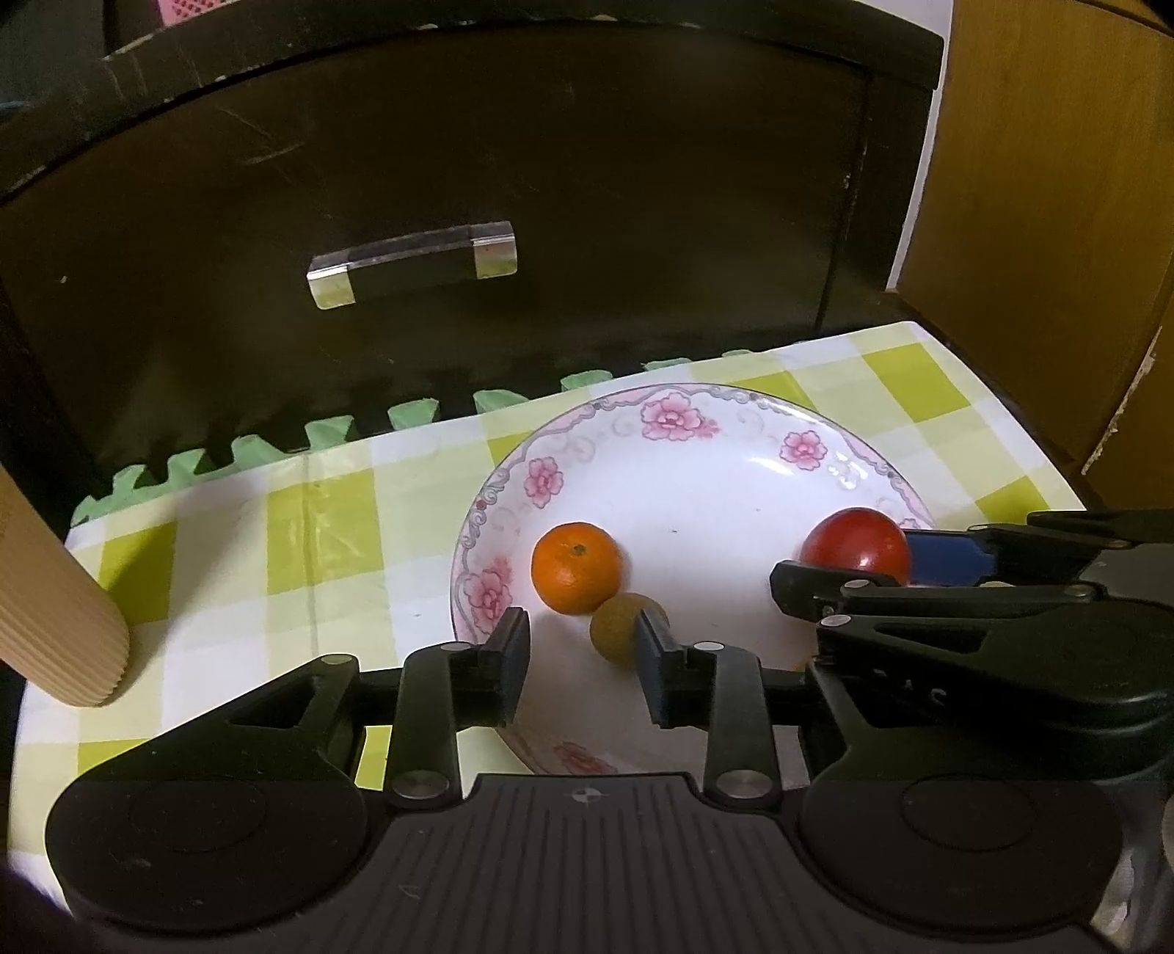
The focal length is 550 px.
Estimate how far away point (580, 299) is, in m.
0.26
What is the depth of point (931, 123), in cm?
57.3
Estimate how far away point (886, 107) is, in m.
0.20
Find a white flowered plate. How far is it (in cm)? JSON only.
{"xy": [711, 481], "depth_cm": 23.3}
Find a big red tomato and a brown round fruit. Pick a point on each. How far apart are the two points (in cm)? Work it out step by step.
Big red tomato: pixel (858, 538), depth ≈ 17.0 cm
Brown round fruit: pixel (613, 624), depth ≈ 17.4 cm
Offset across the image ≈ 8.8 cm
Depth offset = 17.4 - 17.0 = 0.4 cm
Distance = √(offset across the image² + depth offset²) = √(8.8² + 0.4²) = 8.8 cm
